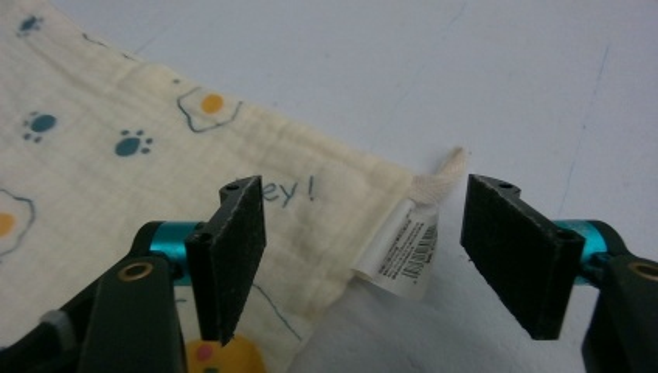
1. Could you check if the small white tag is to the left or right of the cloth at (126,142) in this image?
right
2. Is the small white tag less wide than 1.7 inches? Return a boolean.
True
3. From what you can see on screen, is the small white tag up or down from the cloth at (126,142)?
down
